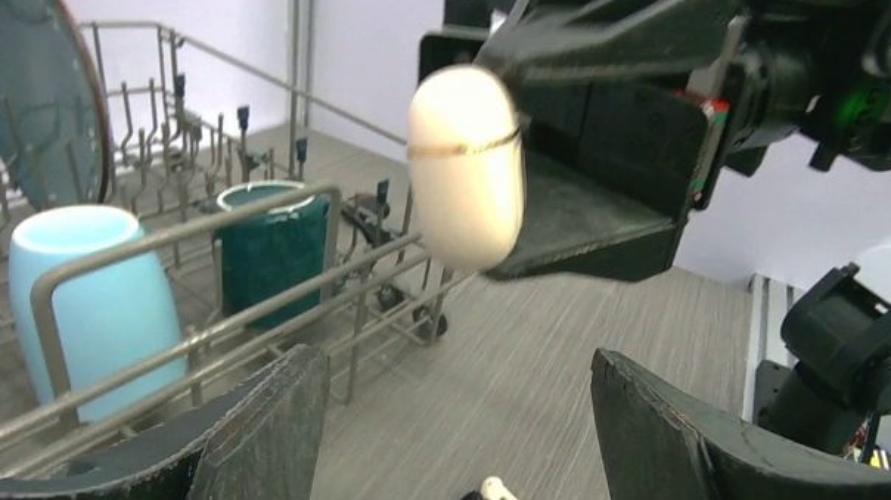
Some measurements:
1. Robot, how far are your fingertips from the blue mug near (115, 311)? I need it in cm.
24.8 centimetres.
